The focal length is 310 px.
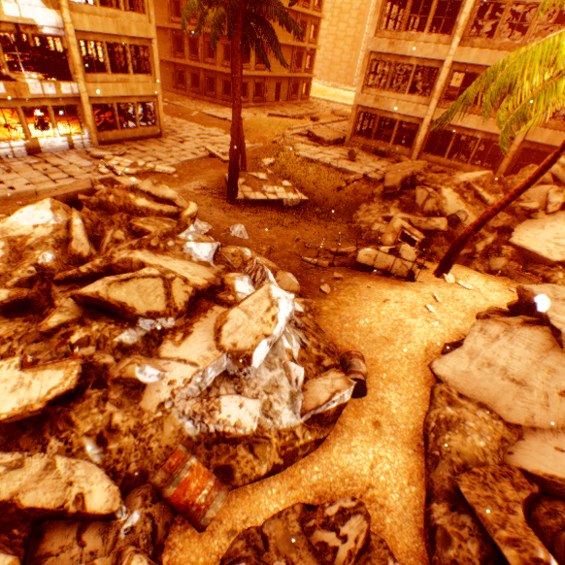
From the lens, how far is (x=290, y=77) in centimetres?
3796

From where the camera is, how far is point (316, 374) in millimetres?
6267

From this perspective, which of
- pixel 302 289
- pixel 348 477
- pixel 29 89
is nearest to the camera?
pixel 348 477

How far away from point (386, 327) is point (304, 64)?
141ft

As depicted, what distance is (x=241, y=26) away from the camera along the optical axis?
11.3 metres

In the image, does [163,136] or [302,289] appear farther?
[163,136]

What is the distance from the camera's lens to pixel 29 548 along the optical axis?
11.1 feet

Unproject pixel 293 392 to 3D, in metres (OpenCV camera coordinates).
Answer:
(0.19, 1.88, 5.36)

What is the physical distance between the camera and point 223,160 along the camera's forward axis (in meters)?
19.1

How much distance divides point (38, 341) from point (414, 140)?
2226 centimetres

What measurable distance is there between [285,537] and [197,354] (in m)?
2.87

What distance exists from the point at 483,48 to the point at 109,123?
22.4m

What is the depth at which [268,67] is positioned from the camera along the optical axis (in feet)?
41.8

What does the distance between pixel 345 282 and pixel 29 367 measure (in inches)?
305

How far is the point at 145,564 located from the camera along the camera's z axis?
2.89 m

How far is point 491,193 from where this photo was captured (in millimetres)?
15252

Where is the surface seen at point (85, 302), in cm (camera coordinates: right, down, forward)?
(-375, 37, 585)

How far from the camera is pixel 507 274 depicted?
1217 centimetres

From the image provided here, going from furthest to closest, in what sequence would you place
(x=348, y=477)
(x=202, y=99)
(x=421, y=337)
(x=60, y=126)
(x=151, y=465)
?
1. (x=202, y=99)
2. (x=60, y=126)
3. (x=421, y=337)
4. (x=348, y=477)
5. (x=151, y=465)

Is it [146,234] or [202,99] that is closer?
[146,234]

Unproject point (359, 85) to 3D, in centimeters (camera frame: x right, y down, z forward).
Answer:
(515, -1318, 2064)

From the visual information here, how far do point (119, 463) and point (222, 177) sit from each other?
14.6 m

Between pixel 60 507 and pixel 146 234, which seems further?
pixel 146 234
